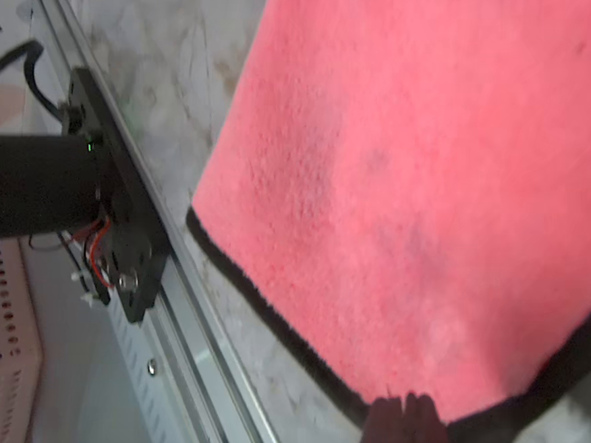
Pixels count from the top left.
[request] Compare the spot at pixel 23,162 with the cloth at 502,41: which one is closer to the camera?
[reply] cloth at 502,41
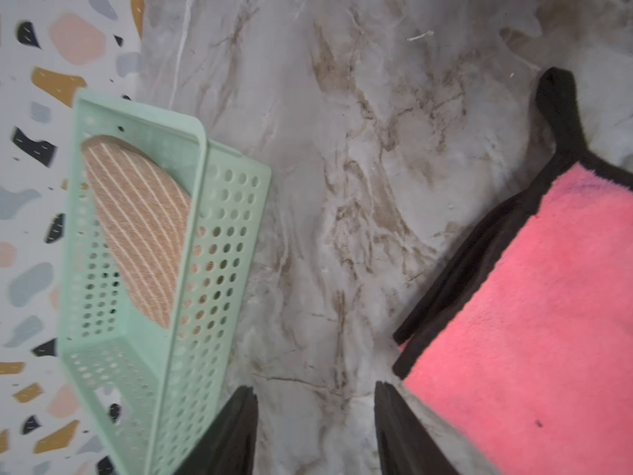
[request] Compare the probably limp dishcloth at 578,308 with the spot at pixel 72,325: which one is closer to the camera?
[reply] probably limp dishcloth at 578,308
